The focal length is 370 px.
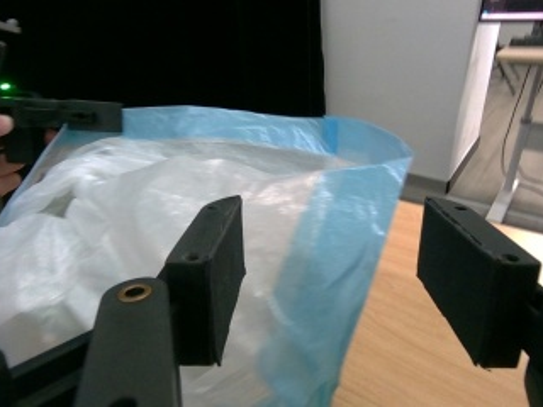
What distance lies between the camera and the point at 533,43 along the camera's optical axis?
4.448ft

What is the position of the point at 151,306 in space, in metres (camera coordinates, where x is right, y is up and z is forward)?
(-0.020, -0.018, 0.065)

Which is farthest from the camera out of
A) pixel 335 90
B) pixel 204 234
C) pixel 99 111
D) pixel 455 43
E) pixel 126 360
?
pixel 335 90

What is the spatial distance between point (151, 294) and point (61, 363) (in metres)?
0.018

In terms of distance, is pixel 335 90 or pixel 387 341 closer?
pixel 387 341

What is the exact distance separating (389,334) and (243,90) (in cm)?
147.2

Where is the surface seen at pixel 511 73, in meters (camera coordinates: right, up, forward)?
(2.734, 1.480, 3.970)

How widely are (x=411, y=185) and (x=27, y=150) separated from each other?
1871 millimetres

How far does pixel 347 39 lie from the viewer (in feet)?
5.990

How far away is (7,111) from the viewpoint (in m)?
0.287

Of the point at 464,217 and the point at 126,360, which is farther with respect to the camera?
the point at 464,217

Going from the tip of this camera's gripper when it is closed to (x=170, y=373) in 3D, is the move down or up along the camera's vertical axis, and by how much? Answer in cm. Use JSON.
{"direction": "down", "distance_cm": 1.9}

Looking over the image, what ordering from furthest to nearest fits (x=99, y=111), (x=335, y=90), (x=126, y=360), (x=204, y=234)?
(x=335, y=90) → (x=99, y=111) → (x=204, y=234) → (x=126, y=360)

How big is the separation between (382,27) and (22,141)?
1758 millimetres

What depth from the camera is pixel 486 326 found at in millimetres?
76

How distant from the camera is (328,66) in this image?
194.2 centimetres

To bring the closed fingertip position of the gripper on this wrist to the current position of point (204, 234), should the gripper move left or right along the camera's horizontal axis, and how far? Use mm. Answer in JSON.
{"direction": "left", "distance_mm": 32}

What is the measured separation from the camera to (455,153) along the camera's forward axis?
181.7cm

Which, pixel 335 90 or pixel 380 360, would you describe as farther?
pixel 335 90

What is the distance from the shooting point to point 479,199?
1751 millimetres

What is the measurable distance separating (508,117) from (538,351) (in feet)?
10.882

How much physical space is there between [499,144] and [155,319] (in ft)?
9.034

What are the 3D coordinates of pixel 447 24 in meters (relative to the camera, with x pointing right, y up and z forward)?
(0.767, 0.782, 1.543)

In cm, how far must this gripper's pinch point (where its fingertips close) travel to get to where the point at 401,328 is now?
32.8

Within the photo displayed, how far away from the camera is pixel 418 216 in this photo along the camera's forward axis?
1.889 ft

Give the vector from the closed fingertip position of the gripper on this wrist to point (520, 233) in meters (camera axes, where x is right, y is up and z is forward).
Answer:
(0.349, -0.037, 0.403)

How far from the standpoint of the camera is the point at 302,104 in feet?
5.530
